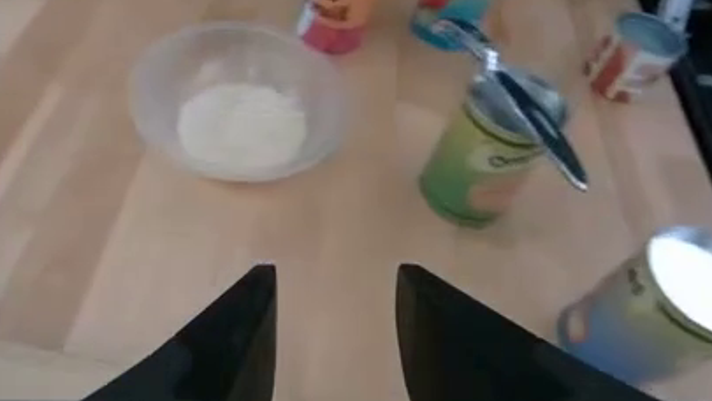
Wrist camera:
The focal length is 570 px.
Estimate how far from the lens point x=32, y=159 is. 38.3 cm
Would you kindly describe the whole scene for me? A light wooden surface holds a translucent bowl with something pale inside, along with several cans and other colourful containers. A shiny metal utensil rests across the top of a green can. Two dark gripper fingers reach in from the bottom of the view, and the picture is somewhat blurry.
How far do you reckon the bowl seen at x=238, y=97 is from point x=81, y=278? 18.6 cm
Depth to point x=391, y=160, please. 46.1 cm
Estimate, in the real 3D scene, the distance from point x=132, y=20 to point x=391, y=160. 26.9 cm
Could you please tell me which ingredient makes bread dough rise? Yeast.
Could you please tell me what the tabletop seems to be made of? The tabletop seems to be made of light-coloured wood.
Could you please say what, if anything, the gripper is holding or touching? The gripper does not appear to be holding or touching anything.
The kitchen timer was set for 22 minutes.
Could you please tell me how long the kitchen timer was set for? The timer was set for 22 minutes.
